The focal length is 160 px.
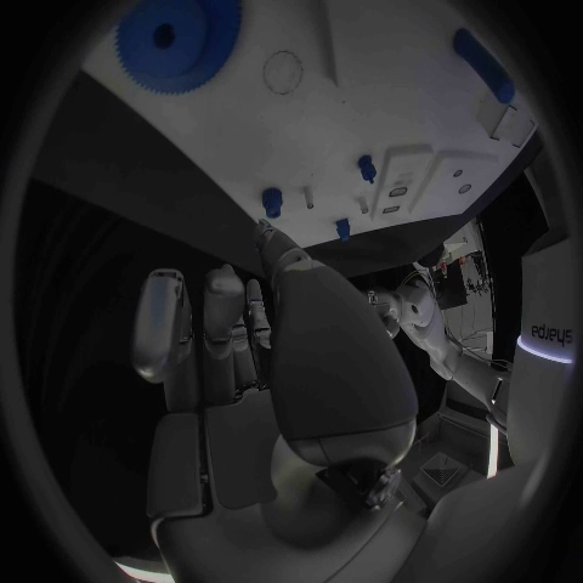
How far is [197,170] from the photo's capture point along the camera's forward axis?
121mm

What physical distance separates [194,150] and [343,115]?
0.12m

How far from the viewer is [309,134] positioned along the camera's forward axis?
0.11 m

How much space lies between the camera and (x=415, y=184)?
149mm

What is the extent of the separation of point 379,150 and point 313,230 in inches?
6.09

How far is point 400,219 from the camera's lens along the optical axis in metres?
0.24

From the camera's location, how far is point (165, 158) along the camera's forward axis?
98mm

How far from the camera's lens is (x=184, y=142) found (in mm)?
92

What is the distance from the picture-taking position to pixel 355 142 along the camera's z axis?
0.12 m

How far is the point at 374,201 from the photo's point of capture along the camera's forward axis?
0.19 metres

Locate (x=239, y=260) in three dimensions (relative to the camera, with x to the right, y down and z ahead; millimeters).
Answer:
(-104, -53, 340)

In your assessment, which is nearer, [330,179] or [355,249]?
[330,179]

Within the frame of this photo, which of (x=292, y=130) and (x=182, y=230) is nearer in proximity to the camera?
(x=292, y=130)

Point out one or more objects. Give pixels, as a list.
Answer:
- gear [169,41]

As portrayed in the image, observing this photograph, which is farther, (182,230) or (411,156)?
(182,230)

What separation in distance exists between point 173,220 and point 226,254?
0.439ft

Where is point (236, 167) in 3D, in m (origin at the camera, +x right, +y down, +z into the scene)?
(-0.047, -0.090, 0.128)

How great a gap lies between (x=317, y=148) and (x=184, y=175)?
12.5 cm
